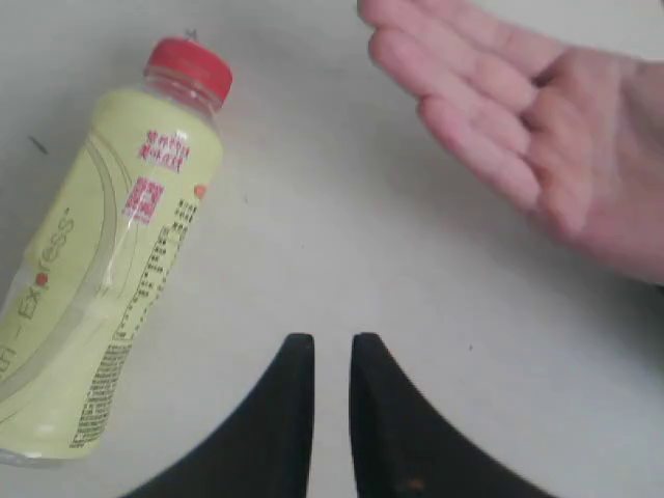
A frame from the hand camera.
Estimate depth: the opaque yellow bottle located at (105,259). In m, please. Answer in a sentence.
The opaque yellow bottle located at (105,259) has a depth from the camera of 0.215 meters.
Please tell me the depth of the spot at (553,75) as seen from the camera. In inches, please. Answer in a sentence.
Along the camera's viewing axis, the spot at (553,75) is 8.3 inches out.
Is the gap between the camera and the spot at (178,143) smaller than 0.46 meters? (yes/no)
Yes
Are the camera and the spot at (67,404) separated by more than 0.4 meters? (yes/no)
No
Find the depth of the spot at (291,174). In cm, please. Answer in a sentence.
The spot at (291,174) appears at a camera distance of 28.9 centimeters.
